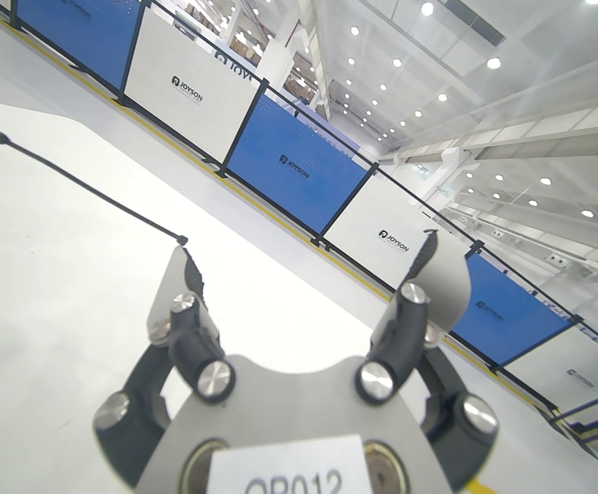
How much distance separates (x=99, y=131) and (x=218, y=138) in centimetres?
108.2

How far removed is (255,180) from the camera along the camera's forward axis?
2.60 meters

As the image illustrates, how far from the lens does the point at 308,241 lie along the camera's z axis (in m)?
2.51

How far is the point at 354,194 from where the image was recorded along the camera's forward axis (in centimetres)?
230.7

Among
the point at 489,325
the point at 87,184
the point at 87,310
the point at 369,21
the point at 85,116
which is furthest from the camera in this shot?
the point at 369,21

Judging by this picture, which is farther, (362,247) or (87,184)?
(362,247)

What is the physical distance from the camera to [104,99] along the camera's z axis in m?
2.31

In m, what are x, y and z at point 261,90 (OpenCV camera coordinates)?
(-0.428, -1.572, 2.254)

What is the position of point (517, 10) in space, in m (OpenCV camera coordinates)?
(3.787, -3.967, 3.630)

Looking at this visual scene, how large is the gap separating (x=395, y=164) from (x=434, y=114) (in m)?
1.81

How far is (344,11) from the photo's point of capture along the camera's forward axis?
5.83 metres

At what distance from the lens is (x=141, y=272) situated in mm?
308

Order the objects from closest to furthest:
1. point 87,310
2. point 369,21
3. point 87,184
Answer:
point 87,310
point 87,184
point 369,21

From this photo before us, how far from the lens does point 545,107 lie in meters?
4.50

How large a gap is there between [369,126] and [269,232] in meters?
6.90

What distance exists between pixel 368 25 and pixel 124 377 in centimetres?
834.3

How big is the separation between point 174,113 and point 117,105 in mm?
595

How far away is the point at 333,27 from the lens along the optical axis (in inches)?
245.64

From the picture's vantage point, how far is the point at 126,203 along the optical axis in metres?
0.40

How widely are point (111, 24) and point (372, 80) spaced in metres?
6.64

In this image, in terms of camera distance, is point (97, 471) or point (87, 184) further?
point (87, 184)

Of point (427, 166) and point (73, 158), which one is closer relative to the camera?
point (73, 158)

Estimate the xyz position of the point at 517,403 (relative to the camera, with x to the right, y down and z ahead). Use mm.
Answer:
(2149, 1666, 2078)
